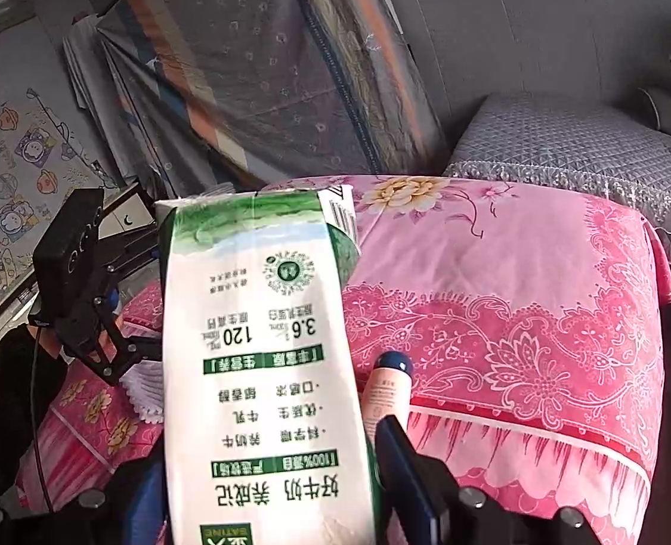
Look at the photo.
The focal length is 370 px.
<question>What's the as-the-crow-flies distance from the spot at (x=488, y=257) to the spot at (x=451, y=222) (mm)?</question>
<answer>91 millimetres</answer>
<question>Who is nearer to the camera, the spot at (x=451, y=222) or the spot at (x=80, y=232)?</question>
<answer>The spot at (x=80, y=232)</answer>
<question>Is the spot at (x=488, y=257) nearer the camera than the spot at (x=83, y=245), or is it the reverse?</question>
<answer>The spot at (x=83, y=245)</answer>
<question>depth of the spot at (x=522, y=542)
Answer in mm.</question>
<answer>60 millimetres</answer>
<question>The spot at (x=393, y=242) is it farther from camera than the spot at (x=87, y=163)? Answer yes or no.</question>
<answer>No</answer>
